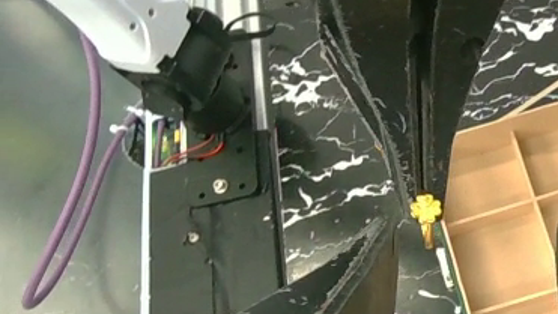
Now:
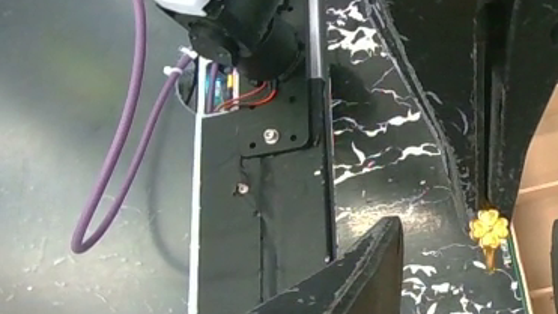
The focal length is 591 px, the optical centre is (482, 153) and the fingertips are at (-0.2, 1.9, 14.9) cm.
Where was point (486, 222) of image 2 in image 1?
[423, 204]
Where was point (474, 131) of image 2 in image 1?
[410, 130]
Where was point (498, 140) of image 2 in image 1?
[429, 136]
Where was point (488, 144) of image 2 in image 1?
[421, 140]
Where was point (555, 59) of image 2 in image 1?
[466, 71]
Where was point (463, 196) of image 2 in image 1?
[405, 186]
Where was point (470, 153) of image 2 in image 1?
[408, 148]
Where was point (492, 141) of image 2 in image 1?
[424, 138]
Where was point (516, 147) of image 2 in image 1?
[443, 142]
